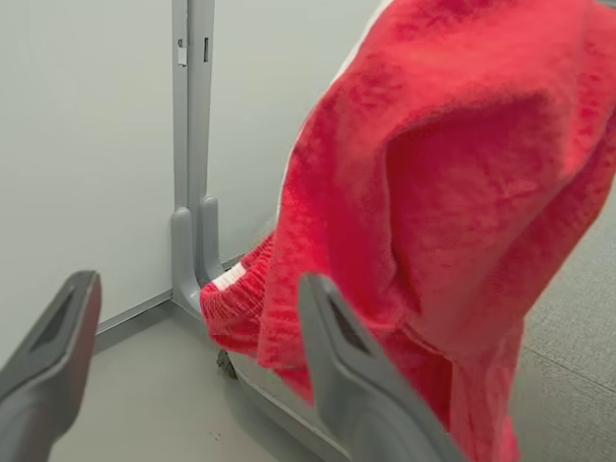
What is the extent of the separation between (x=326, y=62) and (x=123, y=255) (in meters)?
0.553

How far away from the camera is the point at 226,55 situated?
0.801 meters

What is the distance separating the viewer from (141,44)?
2.161 ft

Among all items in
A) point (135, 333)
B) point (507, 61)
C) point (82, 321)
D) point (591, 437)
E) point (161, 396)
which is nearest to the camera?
point (82, 321)

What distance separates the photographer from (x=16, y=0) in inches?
19.76

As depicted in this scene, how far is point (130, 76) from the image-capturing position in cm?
66.1

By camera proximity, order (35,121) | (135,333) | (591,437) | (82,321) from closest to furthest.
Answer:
(82,321) < (591,437) < (35,121) < (135,333)

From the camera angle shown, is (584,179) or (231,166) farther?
(231,166)

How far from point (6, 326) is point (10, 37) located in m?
0.386

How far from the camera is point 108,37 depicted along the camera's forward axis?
0.613m

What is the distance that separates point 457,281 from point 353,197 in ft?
0.132

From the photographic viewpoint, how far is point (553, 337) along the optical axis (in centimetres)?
47.5

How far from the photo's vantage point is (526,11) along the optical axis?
162mm

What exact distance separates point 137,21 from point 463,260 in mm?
625

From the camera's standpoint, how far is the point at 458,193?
156 millimetres

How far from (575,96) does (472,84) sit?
3.1 cm

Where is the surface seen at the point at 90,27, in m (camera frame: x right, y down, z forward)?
(-0.267, -0.258, 0.589)

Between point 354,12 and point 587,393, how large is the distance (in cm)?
81.8

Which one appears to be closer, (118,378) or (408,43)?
(408,43)

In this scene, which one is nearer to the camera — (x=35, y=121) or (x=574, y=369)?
(x=574, y=369)

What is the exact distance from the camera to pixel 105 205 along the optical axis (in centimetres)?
69.6

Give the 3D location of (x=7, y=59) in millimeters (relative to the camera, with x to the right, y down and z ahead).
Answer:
(-338, -201, 513)

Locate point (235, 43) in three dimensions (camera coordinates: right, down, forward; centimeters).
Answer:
(-11.5, -30.2, 80.7)
